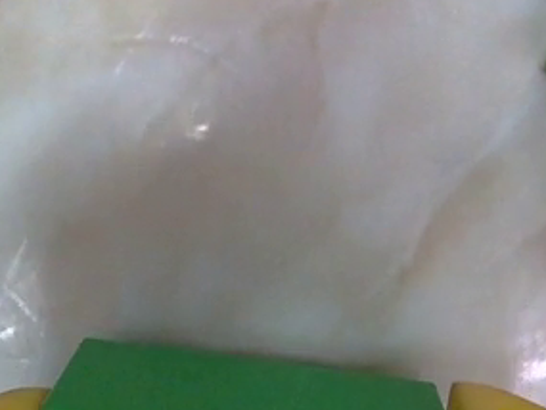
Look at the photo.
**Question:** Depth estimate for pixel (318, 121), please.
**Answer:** around 0.099m

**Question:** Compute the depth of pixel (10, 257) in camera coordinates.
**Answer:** around 0.105m

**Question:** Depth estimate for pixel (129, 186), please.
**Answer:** around 0.102m

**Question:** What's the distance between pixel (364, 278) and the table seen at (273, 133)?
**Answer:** around 0.024m

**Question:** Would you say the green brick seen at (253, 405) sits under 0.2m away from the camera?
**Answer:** yes

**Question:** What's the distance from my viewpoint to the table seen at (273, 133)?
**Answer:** around 0.099m

